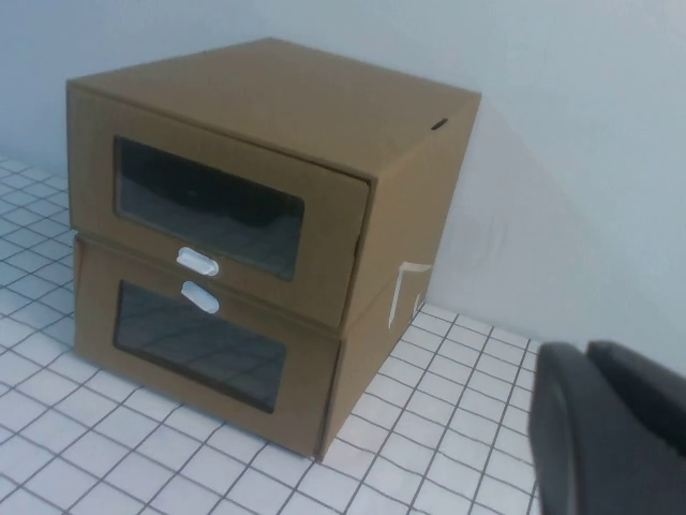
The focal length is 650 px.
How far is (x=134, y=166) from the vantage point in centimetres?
54.9

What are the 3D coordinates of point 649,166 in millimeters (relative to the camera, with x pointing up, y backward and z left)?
(107, -713, -343)

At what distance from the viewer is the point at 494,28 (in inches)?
28.40

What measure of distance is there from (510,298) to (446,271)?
0.291 ft

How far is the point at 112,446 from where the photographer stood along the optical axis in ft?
1.902

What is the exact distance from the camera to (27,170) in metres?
1.056

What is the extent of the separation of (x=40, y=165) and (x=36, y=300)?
1.343 ft

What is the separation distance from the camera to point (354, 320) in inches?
21.26

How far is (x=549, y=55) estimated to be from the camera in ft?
2.329

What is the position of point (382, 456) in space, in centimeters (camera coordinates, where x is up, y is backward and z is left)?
(-18.3, -61.9, -4.5)

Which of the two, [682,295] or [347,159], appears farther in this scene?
[682,295]

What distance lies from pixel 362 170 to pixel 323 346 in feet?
0.513

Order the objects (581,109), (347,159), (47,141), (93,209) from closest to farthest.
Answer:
(347,159), (93,209), (581,109), (47,141)

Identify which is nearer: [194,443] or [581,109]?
[194,443]

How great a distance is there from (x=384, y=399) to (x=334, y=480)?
5.10 inches

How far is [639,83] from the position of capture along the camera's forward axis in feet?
2.246

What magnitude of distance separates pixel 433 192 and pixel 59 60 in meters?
0.638

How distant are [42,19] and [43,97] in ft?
0.382

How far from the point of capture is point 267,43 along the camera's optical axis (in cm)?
80.4

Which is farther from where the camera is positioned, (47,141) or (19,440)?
(47,141)

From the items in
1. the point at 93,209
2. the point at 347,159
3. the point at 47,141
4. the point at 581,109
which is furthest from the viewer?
the point at 47,141

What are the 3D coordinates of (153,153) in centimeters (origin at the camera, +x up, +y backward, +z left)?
(9.1, -53.6, 14.9)

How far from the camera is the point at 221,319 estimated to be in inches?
22.61
